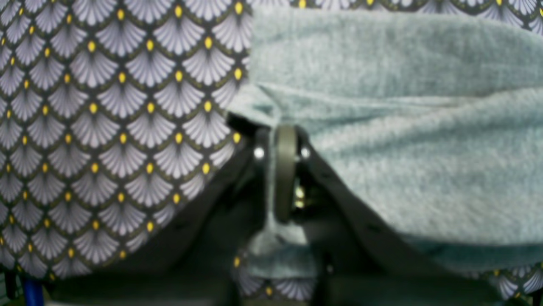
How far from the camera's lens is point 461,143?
0.122 meters

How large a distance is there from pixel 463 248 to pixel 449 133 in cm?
6.4

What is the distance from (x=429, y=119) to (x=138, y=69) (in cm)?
17.6

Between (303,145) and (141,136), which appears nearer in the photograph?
(303,145)

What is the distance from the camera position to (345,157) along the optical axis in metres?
0.126

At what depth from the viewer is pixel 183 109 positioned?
0.485 feet

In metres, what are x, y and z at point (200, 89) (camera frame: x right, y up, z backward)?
(-0.048, 0.042, -0.146)

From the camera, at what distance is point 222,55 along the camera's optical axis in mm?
143

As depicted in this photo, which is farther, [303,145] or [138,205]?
[138,205]

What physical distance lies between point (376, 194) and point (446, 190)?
0.039 meters

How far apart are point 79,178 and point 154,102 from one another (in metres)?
0.075

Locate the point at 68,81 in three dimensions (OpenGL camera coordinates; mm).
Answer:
(-140, 50, -154)

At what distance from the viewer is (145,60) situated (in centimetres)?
14.8

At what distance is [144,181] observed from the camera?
152 mm

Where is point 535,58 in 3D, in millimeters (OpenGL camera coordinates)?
(131, 49, -113)

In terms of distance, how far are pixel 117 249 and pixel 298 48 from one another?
0.174 m

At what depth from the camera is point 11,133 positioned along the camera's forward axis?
0.527ft

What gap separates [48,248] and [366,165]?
0.729ft

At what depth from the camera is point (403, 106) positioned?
12.4 centimetres

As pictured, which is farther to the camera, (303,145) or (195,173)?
(195,173)

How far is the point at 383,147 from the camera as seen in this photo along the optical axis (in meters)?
0.125
